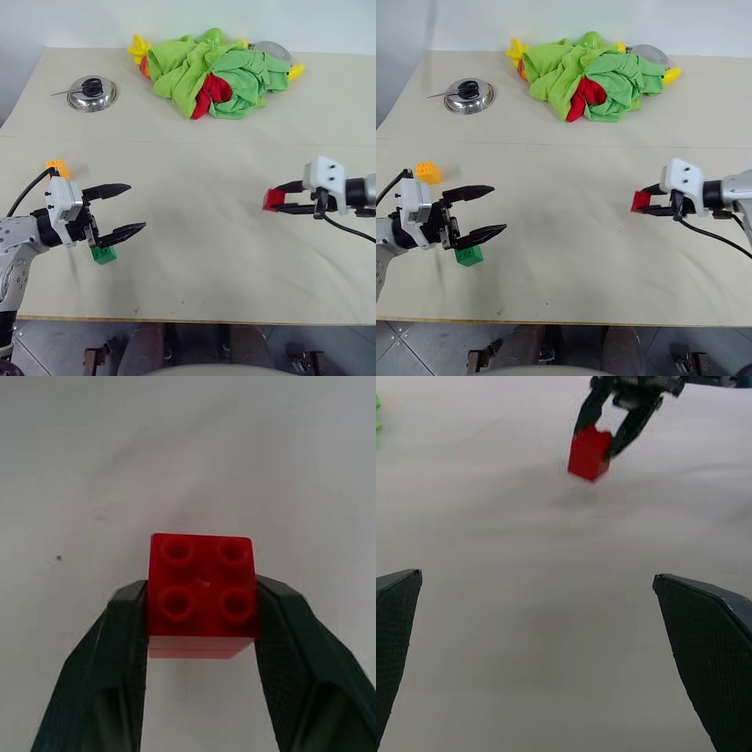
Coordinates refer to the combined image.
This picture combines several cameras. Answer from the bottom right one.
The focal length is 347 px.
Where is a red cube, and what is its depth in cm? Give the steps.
Pixel: (590, 452)
Edge pixels: (586, 479), (594, 425)
Span in the image = sqrt((594 - 586)^2 + (479 - 425)^2) = 55 px
Real span ≈ 5.2 cm
Depth = focal length * real span / span in the image = 347 * 5.2 / 55 = 32.8 cm
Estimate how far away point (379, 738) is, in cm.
7.0
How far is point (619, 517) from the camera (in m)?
0.30
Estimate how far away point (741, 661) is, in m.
0.07
